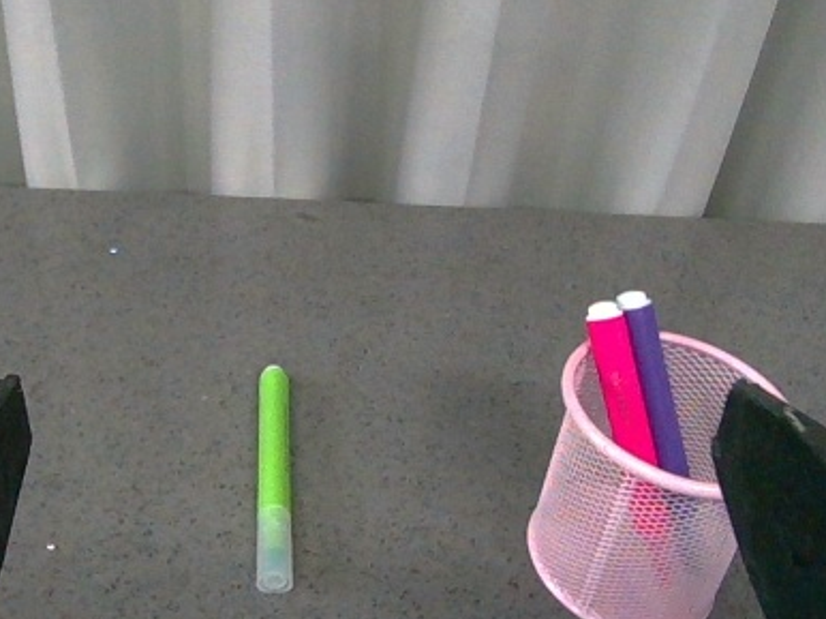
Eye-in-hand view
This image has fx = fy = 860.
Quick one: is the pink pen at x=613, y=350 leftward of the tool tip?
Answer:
Nope
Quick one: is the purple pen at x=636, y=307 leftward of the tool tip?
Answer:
Nope
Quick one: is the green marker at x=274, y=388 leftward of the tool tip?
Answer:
Yep
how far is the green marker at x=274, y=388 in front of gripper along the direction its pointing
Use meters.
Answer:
Roughly 0.282 meters.
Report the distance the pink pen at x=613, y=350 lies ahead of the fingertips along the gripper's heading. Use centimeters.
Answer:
Something like 18.1 centimeters.
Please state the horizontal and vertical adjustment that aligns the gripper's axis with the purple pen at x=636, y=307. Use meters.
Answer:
The alignment correction needed for the purple pen at x=636, y=307 in the gripper's own frame is 0.125 meters to the right and 0.117 meters down.
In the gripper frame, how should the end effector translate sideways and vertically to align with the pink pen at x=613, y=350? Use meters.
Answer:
To line the gripper up with the pink pen at x=613, y=350 in its own frame, it should move 0.115 meters to the right and 0.130 meters down.
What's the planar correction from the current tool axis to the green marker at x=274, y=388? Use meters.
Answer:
You'd move 0.015 meters to the left and 0.234 meters down.
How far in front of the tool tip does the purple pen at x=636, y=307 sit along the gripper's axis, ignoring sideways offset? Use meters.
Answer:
0.190 meters ahead.
